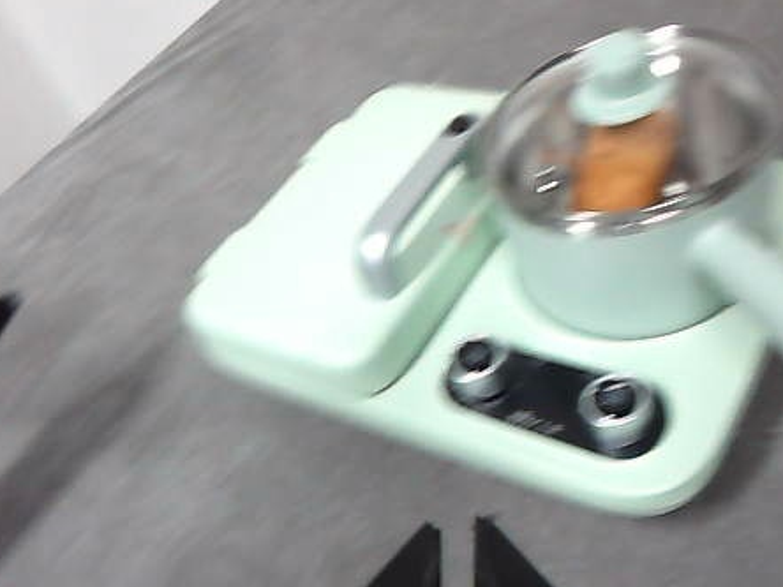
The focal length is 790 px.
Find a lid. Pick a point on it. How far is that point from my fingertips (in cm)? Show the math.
Where the fingertips would meet: pixel (459, 549), depth ≈ 12.3 cm
Lid: pixel (637, 127), depth ≈ 40.7 cm
Ahead = object depth - fingertip depth = 40.7 - 12.3 = 28.4 cm
Right of the fingertips ≈ 9.3 cm
Down from the fingertips ≈ -14.8 cm
Distance = sqrt(ahead^2 + right^2 + down^2) = sqrt(28.4^2 + 9.3^2 + (-14.8)^2) = 33.3 cm
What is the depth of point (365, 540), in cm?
47.6
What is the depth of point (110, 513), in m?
0.544
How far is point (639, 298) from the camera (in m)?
0.417
